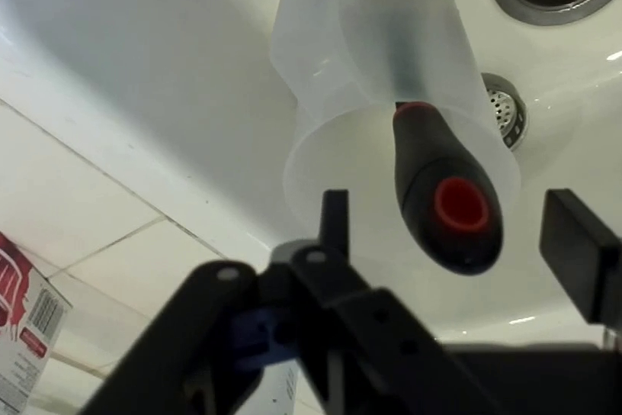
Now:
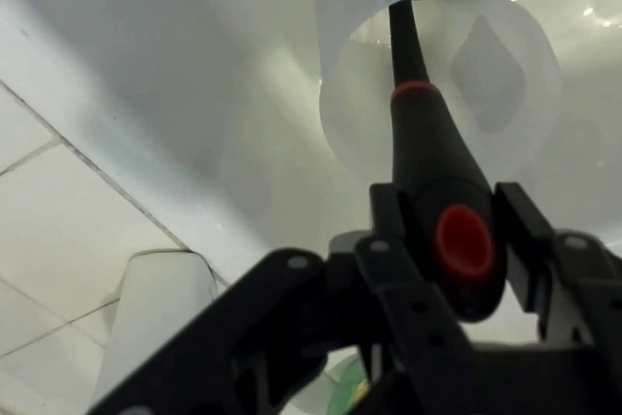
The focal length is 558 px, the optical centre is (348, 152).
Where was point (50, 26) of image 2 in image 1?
[150, 133]
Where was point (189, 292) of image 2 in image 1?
hidden
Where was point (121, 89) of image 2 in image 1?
[211, 172]
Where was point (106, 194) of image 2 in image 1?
[205, 252]
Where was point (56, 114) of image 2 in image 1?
[160, 199]
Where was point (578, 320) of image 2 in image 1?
on the gripper
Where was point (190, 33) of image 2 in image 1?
[270, 82]
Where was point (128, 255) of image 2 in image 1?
hidden
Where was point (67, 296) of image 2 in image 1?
hidden
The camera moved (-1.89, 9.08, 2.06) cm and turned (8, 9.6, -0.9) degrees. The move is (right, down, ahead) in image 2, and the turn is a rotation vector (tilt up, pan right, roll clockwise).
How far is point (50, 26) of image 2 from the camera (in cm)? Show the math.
Same point in image 1: (150, 133)
Lens distortion: small
Corrected for the turn = (150, 133) rotated by (-8, -9.6, 0.9) degrees = (35, 209)
Disparity in y = 209 − 26 = 183 px
Pixels from centre = 209 − 152 = 57 px
Depth = (focal length × move down − pixels from centre × move ahead) / disparity = (558 × 9.08 − 57 × 2.06) / 183 = (5066.64 − 117.42) / 183 = 4949.22 / 183 = 27.0 cm
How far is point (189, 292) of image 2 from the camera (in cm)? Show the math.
Same point in image 1: hidden, so can't triangulate
Estimated depth ≈ 33.3 cm
